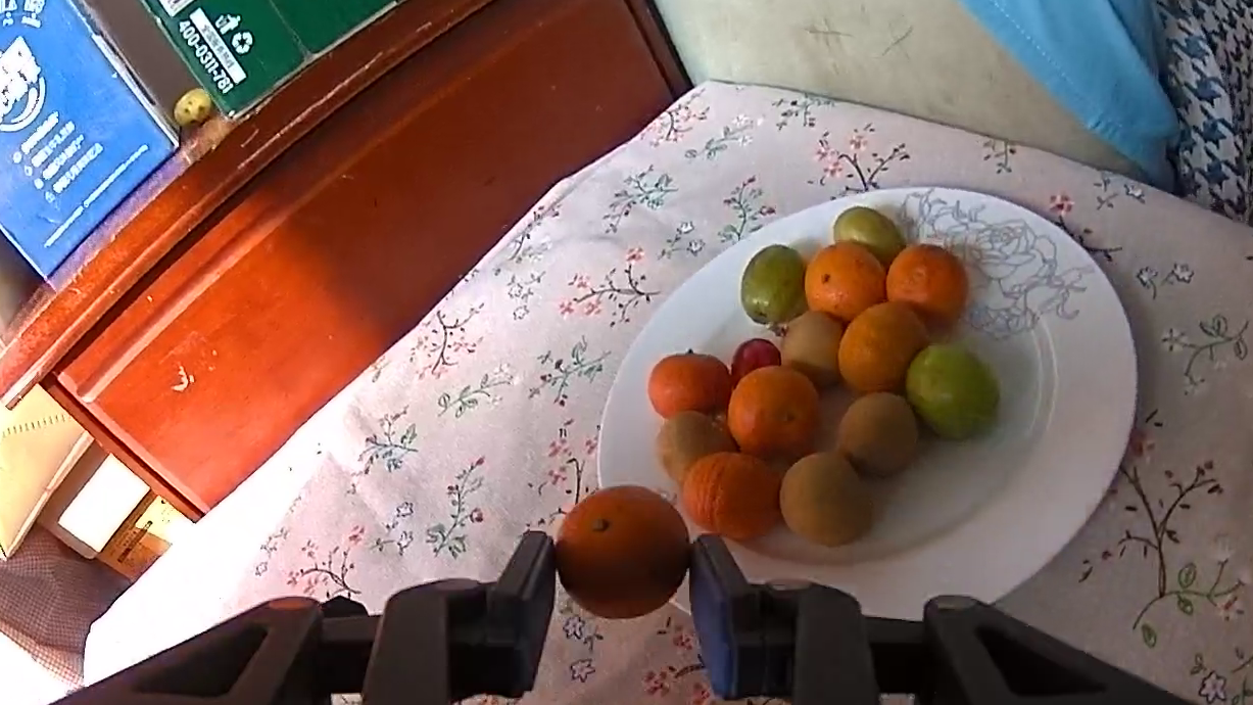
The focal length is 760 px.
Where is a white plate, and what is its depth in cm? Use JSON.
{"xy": [976, 517], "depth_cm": 21.3}
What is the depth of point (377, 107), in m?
0.405
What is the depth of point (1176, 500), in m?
0.185
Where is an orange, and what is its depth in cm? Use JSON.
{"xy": [772, 416], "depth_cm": 25.2}
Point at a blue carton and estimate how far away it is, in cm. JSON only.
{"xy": [1, 65], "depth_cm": 33.6}
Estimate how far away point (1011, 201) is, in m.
0.288
